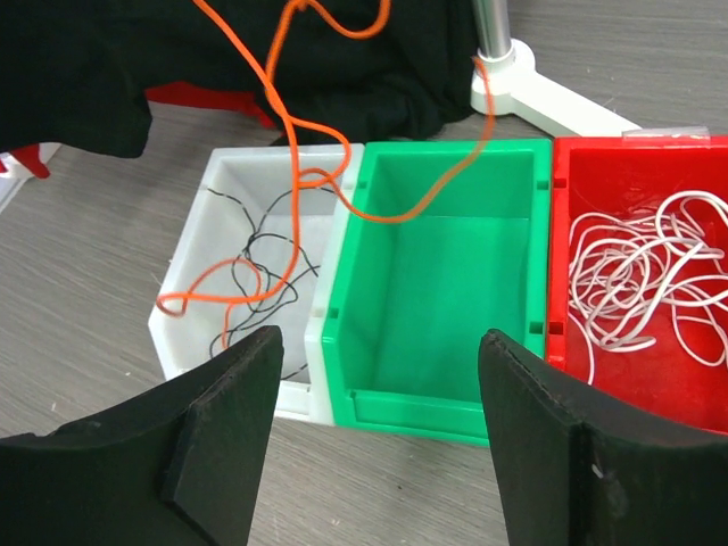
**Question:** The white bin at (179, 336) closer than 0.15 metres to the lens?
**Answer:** No.

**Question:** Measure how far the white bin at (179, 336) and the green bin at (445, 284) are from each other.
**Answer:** 0.187 metres.

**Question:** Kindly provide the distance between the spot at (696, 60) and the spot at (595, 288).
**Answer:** 0.221 metres.

